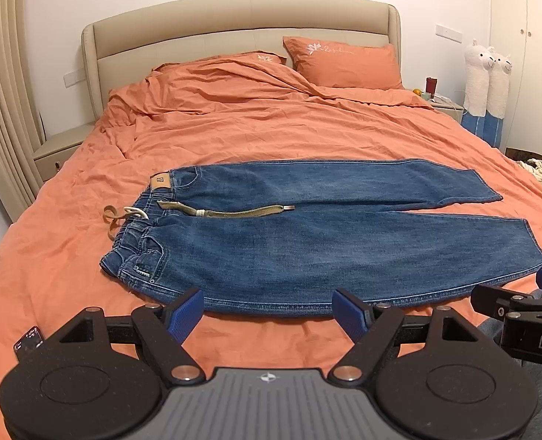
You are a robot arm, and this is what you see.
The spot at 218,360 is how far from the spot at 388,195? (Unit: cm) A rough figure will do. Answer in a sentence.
The 3D distance between the spot at 388,195 and the spot at 218,360 comes to 50 centimeters.
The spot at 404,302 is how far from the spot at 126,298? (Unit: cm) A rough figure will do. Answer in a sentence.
The 3D distance between the spot at 126,298 and the spot at 404,302 comes to 44 centimeters.
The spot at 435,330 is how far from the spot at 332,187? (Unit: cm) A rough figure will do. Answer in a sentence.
The 3D distance between the spot at 332,187 and the spot at 435,330 comes to 57 centimeters.
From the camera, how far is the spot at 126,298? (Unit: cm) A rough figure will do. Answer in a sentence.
The depth of the spot at 126,298 is 39 centimeters.
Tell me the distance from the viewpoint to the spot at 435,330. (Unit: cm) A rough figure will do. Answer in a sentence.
The spot at 435,330 has a depth from the camera of 7 centimeters.
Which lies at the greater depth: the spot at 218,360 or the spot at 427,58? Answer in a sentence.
Checking the spot at 218,360 against the spot at 427,58, the farther from the camera turns out to be the spot at 427,58.
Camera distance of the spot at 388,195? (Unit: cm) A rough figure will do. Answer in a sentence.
The distance from the camera to the spot at 388,195 is 60 centimeters.
